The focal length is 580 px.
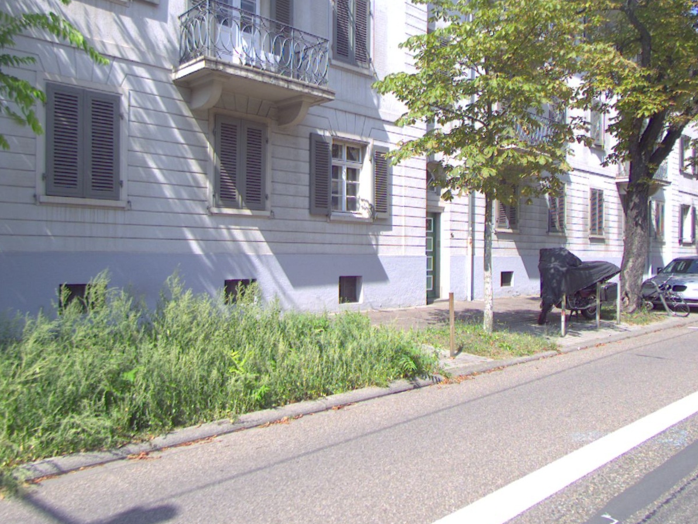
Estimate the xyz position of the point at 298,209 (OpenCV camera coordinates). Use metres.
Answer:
(-1.06, -1.06, 12.10)

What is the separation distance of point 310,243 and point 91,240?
472cm

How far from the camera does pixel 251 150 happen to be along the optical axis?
11.2 metres

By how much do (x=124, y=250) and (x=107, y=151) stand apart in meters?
1.59

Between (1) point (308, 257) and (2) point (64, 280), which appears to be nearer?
(2) point (64, 280)

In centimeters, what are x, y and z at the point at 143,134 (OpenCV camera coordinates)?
(-350, -210, 961)

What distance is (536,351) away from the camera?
9.00 meters

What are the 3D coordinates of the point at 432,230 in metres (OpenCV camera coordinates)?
(2.32, -0.86, 16.47)

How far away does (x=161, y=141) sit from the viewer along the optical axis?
9.84 meters

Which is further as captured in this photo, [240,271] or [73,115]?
[240,271]

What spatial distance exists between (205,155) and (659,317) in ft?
34.5

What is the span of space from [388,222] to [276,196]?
3435mm

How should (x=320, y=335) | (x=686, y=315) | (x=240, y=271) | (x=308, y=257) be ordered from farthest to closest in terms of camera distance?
1. (x=686, y=315)
2. (x=308, y=257)
3. (x=240, y=271)
4. (x=320, y=335)

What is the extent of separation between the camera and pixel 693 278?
52.9ft

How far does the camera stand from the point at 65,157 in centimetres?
871

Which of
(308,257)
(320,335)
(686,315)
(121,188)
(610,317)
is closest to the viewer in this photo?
(320,335)

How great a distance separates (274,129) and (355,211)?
116 inches

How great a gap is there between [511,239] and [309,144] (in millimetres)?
8798

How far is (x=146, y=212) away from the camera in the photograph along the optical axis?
9.70 m

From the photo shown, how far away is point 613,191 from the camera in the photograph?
24.1m

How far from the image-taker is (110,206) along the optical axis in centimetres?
922

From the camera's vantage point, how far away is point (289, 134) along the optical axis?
1190cm

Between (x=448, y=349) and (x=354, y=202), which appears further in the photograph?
(x=354, y=202)
